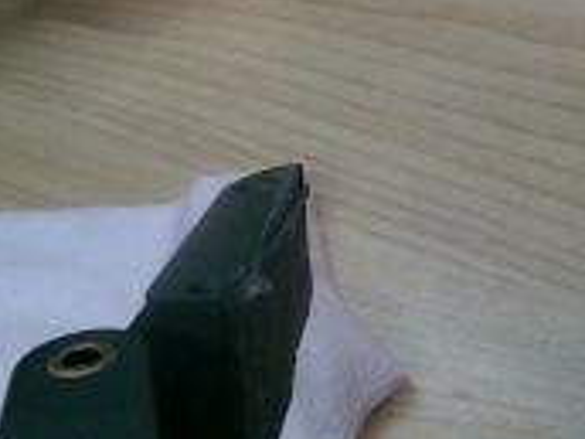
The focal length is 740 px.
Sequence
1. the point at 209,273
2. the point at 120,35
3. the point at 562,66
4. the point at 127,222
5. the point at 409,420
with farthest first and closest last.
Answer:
the point at 120,35 → the point at 127,222 → the point at 562,66 → the point at 409,420 → the point at 209,273

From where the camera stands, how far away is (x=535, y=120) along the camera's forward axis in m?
0.17

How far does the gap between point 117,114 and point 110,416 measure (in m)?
0.17

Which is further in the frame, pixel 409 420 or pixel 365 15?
pixel 365 15

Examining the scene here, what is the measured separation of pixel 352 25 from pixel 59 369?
6.27 inches

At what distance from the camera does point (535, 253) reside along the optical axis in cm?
14.9

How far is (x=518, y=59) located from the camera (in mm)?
180

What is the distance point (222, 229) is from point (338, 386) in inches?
2.55

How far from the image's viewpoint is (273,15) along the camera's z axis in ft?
0.74

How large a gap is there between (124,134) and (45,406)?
161 mm

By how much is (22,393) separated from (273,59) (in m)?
0.16

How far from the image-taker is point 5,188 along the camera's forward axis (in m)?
0.23

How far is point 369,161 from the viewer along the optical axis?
18.0 cm

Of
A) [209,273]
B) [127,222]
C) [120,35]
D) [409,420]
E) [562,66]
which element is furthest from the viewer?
[120,35]

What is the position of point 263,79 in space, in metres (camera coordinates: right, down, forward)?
(-0.007, -0.039, 0.212)

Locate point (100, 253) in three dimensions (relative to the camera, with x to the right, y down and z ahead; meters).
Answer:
(-0.045, 0.008, 0.190)

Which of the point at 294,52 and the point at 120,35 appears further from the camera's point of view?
the point at 120,35

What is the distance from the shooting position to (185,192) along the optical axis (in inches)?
7.76

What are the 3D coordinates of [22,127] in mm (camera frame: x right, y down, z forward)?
(-79, -28, 240)

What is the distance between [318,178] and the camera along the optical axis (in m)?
0.18

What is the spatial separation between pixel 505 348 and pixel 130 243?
9.5 cm

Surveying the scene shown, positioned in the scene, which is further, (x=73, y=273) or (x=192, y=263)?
(x=73, y=273)

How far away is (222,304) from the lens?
0.235 ft
